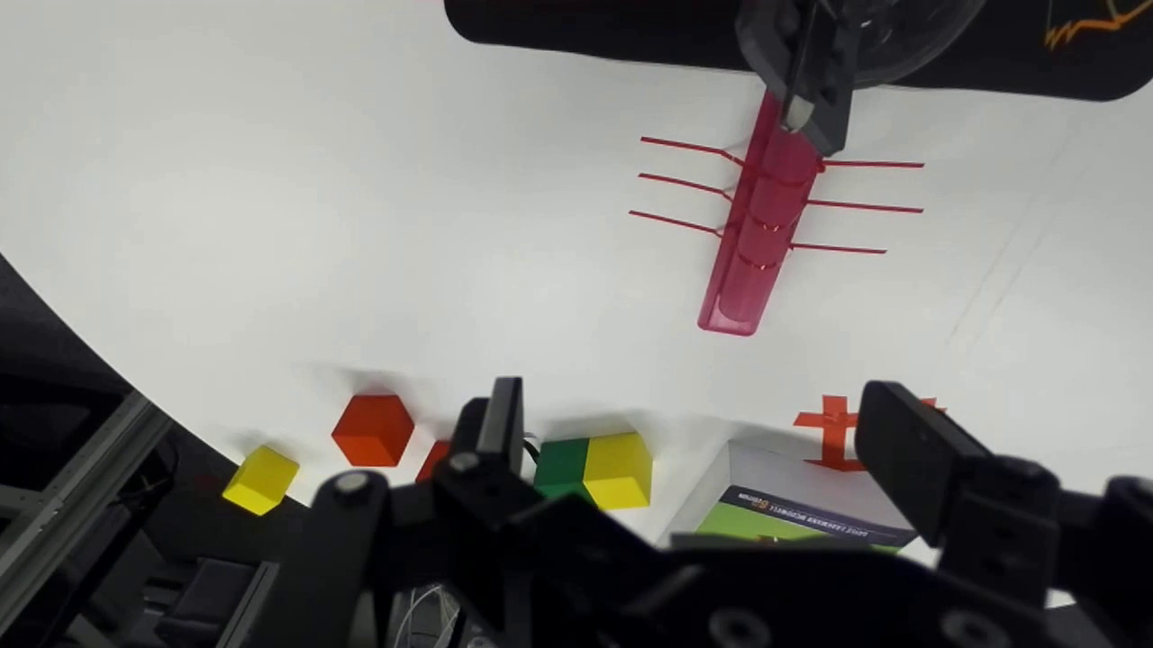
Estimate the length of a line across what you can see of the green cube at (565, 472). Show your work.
Physical size ≈ 4.7 cm
Edges: (535, 475), (584, 471)
Size in pixels = √((584 − 535)² + (475 − 471)²) = 49 px
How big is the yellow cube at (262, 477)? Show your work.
Physical size ≈ 6.8 cm
Edges: (245, 509), (277, 452)
Size in pixels = √((277 − 245)² + (509 − 452)²) = 65 px
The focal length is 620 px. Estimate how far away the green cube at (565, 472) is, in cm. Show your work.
Depth = focal length × physical size ÷ size in pixels = 620 × 4.7 ÷ 49 = 59.5 cm
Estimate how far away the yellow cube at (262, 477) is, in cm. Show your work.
Depth = focal length × physical size ÷ size in pixels = 620 × 6.8 ÷ 65 = 64.9 cm
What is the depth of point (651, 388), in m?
0.527
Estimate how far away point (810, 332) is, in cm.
46.0
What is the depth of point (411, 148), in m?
0.407
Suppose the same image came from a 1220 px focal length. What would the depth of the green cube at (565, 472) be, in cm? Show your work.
Depth = focal length × physical size ÷ size in pixels = 1220 × 4.7 ÷ 49 = 117.0 cm
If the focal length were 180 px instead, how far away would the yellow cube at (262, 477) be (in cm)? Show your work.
Depth = focal length × physical size ÷ size in pixels = 180 × 6.8 ÷ 65 = 18.8 cm
